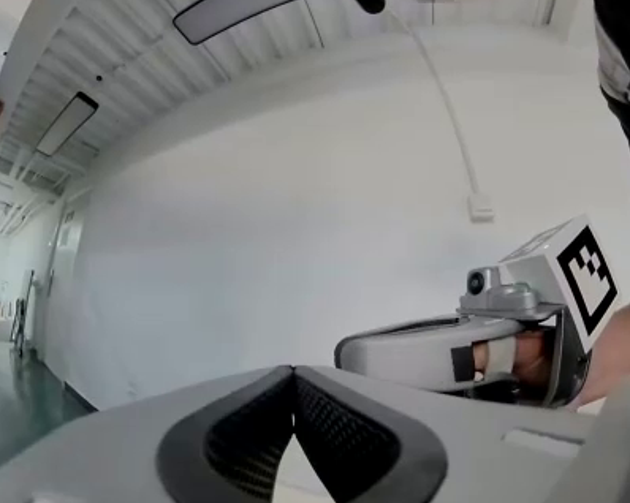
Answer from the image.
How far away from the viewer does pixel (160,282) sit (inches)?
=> ~49.7 in
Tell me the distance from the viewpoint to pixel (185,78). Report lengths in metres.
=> ~1.534 m
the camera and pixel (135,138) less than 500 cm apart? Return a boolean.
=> true
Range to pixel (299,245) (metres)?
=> ~1.053 m
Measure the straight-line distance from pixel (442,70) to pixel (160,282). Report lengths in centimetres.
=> ~205.9 cm
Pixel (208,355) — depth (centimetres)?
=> ~104.3 cm
